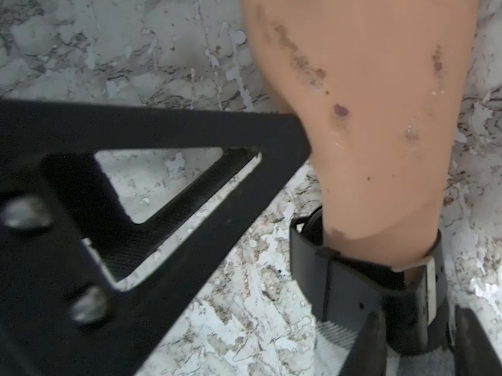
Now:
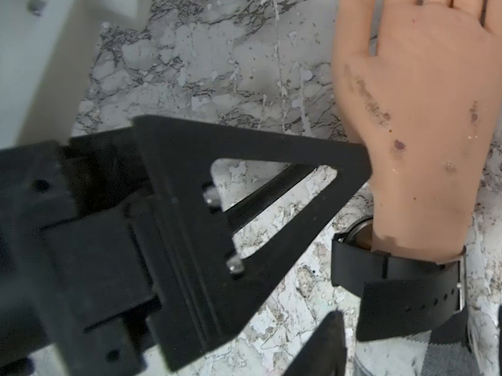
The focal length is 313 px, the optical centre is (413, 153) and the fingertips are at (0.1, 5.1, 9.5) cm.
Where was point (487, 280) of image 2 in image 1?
[480, 260]
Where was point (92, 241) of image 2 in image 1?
out of view
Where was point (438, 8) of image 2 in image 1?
out of view
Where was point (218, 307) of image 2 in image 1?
out of view
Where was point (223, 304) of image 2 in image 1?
out of view
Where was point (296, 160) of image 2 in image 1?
[207, 143]
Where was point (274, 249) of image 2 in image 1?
[166, 272]
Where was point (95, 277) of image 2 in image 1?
out of view
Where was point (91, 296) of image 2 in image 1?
out of view
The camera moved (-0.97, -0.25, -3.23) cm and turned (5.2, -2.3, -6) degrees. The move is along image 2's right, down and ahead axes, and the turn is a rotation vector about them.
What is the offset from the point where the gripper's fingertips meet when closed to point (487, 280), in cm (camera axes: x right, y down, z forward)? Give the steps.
Match in image 1: (480, 260)
Lens distortion: small, but non-square pixels can throw off triangulation
Estimated depth ≈ 17.2 cm
Right of the camera ≈ 4.1 cm
Down from the camera ≈ 6.5 cm
Offset = (right, down, depth) − fingertips = (4.1, 6.5, 17.2) − (0.1, 5.1, 9.5) = (4.0, 1.4, 7.7) cm
Between the fingers? no
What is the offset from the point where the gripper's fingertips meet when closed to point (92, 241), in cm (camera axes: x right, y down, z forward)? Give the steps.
Match in image 1: out of view, so can't triangulate
Estimated depth ≈ 8.3 cm
Right of the camera = (x − centre x) × depth / focal length = (92 − 413) × 8.3 / 313 = -8.5 cm
Down from the camera = (y − centre y) × depth / focal length = (241 − 153) × 8.3 / 313 = 2.3 cm
Offset = (right, down, depth) − fingertips = (-8.5, 2.3, 8.3) − (0.1, 5.1, 9.5) = (-8.6, -2.8, -1.2) cm
Between the fingers? no
